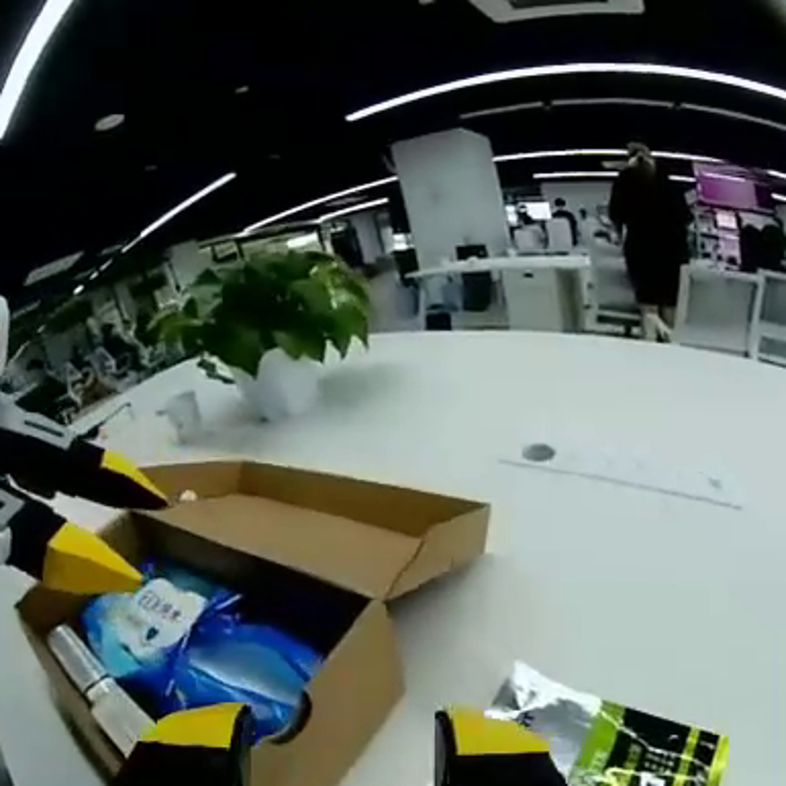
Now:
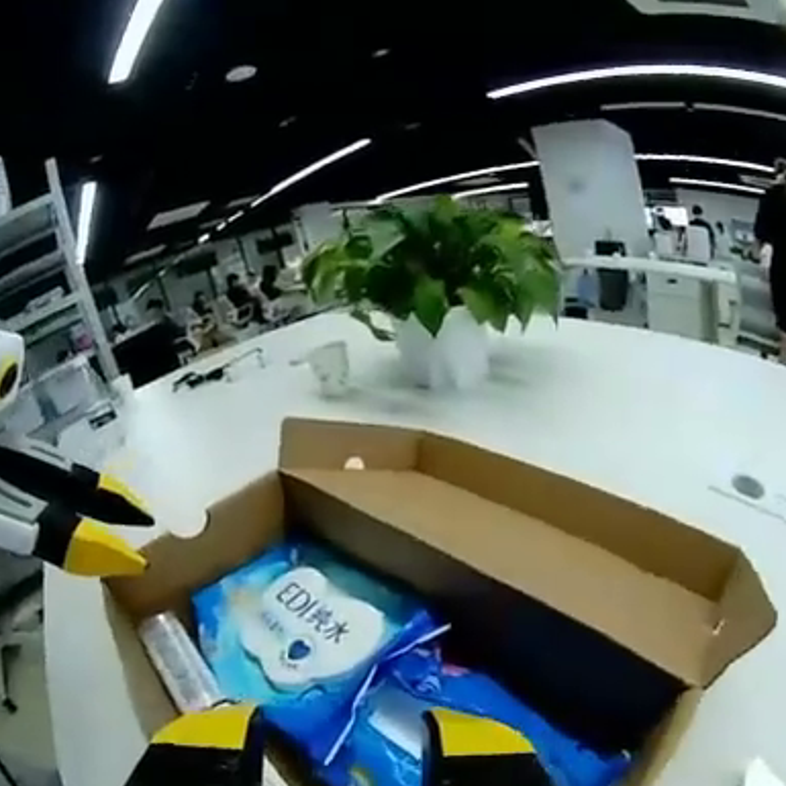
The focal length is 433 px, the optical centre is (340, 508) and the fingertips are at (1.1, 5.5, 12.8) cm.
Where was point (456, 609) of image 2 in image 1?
[247, 585]
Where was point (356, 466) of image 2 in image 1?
[189, 497]
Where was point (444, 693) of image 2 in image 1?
[236, 638]
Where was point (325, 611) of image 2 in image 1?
[168, 604]
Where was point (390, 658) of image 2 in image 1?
[199, 621]
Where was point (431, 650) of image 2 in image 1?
[233, 615]
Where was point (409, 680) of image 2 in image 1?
[213, 634]
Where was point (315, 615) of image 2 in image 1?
[162, 608]
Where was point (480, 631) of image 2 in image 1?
[266, 598]
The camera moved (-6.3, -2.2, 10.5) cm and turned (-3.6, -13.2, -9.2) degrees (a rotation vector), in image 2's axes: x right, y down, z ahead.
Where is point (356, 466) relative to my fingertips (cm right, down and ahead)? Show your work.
Match in image 1: (189, 497)
Lens distortion: too large to triangulate
Estimated depth ≈ 36.3 cm
Right of the camera = (x - centre x) × depth / focal length = (356 - 340) × 36.3 / 433 = 1.3 cm
Down from the camera = (y - centre y) × depth / focal length = (466 - 508) × 36.3 / 433 = -3.5 cm
From the fingertips = (right, down, depth) - fingertips = (1.3, -3.5, 36.3) - (1.1, 5.5, 12.8) = (0.2, -9.0, 23.5) cm
Would the fingertips close on that exact spot? no
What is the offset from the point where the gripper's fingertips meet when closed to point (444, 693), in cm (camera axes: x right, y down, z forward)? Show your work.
Match in image 1: (236, 638)
Lens distortion: too large to triangulate
Estimated depth ≈ 17.7 cm
Right of the camera ≈ 4.6 cm
Down from the camera ≈ 8.2 cm
From the fingertips = (right, down, depth) - fingertips = (4.6, 8.2, 17.7) - (1.1, 5.5, 12.8) = (3.5, 2.7, 4.9) cm
Would the fingertips close on that exact spot? no
